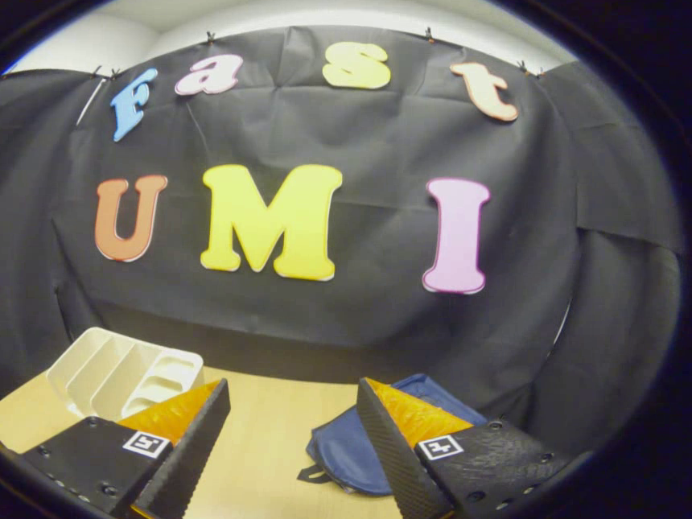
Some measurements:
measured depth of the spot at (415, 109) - 601 millimeters
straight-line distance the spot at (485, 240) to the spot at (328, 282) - 423 millimeters
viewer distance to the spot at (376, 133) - 618 millimeters
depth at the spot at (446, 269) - 634 millimeters
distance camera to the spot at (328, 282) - 631 millimeters
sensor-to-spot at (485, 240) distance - 623 millimeters
